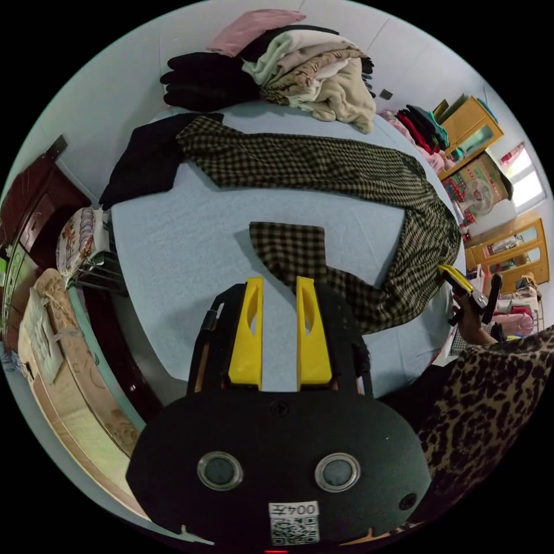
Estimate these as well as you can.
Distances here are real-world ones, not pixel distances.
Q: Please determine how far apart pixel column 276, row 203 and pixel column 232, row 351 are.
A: 277 mm
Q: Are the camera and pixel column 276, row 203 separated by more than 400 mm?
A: no
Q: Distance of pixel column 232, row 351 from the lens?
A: 71 mm
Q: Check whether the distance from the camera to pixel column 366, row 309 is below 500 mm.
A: yes
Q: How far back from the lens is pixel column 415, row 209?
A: 363 mm
